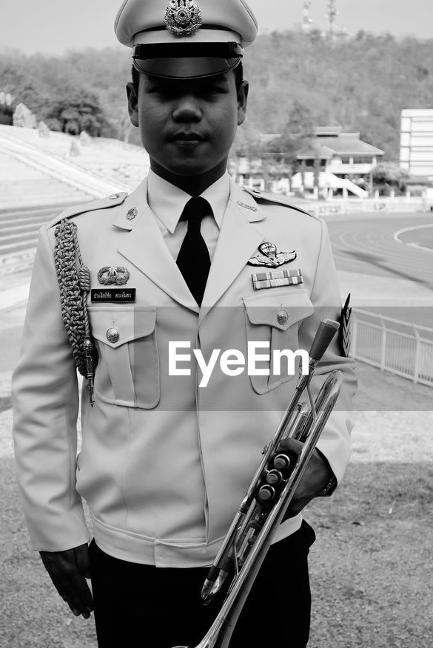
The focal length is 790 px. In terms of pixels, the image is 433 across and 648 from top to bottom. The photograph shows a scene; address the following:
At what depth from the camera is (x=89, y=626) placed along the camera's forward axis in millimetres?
4186

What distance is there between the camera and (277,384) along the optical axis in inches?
82.5

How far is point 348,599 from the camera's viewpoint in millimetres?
4406

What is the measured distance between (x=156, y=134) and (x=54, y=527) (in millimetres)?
1045

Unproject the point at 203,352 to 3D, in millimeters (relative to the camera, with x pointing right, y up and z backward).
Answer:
(-33, -73, -2003)

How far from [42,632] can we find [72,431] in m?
2.45

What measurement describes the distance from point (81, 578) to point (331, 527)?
3607 mm

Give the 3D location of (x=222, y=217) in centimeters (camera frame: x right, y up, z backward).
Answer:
(2, 29, -215)

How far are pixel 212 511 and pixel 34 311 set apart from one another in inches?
27.8

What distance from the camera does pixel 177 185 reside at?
2.15 meters

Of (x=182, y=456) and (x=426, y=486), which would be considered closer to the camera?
(x=182, y=456)

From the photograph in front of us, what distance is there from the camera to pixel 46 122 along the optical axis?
76.4 m

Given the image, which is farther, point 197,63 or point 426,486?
point 426,486

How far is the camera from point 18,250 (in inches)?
1013

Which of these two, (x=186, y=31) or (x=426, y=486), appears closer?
(x=186, y=31)

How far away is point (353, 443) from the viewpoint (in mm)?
7885

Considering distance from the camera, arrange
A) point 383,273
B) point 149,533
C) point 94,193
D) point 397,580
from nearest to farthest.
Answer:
point 149,533
point 397,580
point 383,273
point 94,193

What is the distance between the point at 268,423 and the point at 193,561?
0.40 metres

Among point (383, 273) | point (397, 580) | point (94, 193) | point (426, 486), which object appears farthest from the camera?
point (94, 193)

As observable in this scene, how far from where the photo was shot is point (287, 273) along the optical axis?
2132 mm

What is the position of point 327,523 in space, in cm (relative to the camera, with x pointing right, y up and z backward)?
(78, -140, -550)

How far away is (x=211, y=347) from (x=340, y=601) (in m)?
2.89

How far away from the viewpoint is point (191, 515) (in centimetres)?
200
